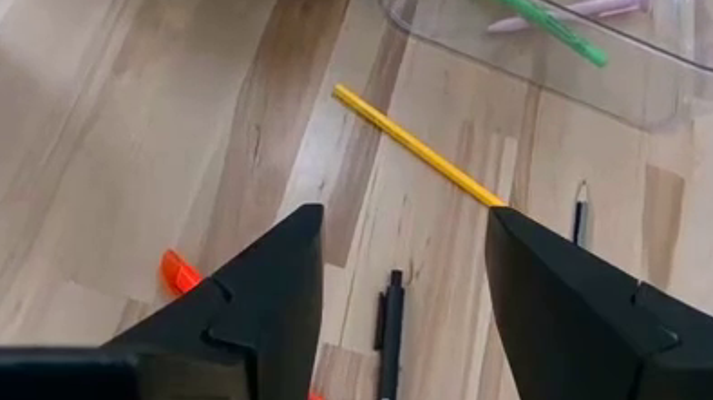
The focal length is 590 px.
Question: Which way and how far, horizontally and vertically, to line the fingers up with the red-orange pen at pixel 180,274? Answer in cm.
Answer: left 10.2, down 11.0

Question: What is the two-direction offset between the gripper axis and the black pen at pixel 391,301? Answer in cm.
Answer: right 0.5, down 13.7

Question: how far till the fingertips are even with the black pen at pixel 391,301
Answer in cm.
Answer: 16.9

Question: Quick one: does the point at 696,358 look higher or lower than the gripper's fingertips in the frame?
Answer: Lower

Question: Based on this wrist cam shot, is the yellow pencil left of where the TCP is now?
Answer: Yes

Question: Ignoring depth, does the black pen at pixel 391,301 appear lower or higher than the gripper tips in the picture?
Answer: Lower

